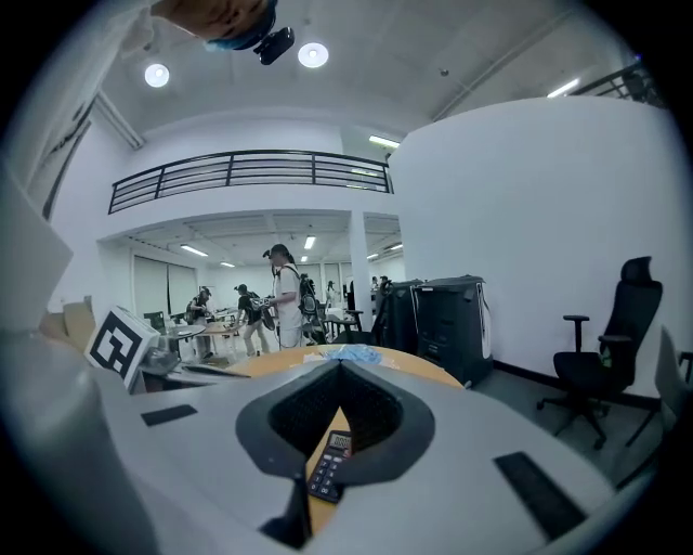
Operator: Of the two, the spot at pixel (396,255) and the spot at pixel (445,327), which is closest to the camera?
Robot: The spot at pixel (445,327).
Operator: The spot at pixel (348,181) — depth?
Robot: About 2.68 m.
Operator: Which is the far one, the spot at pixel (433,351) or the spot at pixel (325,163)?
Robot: The spot at pixel (325,163).
